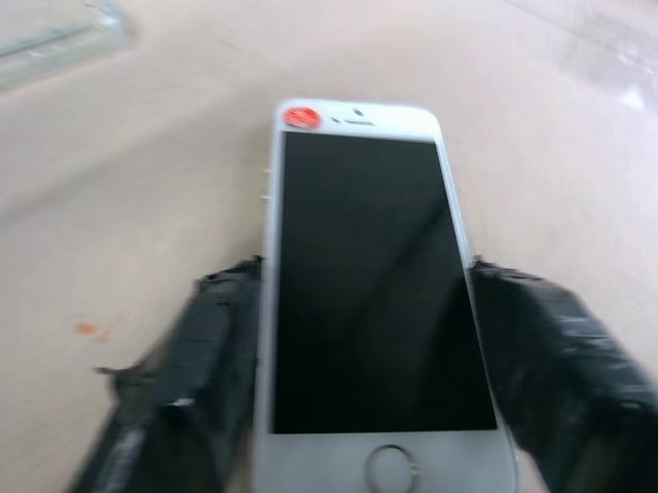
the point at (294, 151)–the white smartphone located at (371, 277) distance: 0.043 m
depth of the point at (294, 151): 0.114 m
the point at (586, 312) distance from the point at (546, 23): 0.197 m
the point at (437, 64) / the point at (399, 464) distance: 0.156 m
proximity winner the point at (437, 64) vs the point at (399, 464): the point at (399, 464)
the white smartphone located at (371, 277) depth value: 0.094 m
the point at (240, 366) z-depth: 0.071 m
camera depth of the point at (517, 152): 0.145 m
